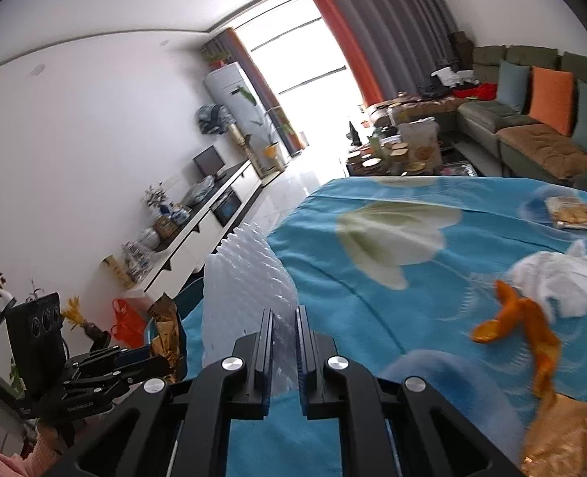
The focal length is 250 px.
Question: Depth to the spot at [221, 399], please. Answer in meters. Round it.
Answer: roughly 0.06 m

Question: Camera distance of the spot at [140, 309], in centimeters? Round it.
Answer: roughly 155 cm

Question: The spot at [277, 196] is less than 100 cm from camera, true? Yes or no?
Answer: no

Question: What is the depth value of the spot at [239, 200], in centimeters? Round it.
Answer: roughly 258 cm

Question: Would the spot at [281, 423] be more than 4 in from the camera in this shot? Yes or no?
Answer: yes

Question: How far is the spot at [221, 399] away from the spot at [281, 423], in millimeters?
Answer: roughly 142 mm

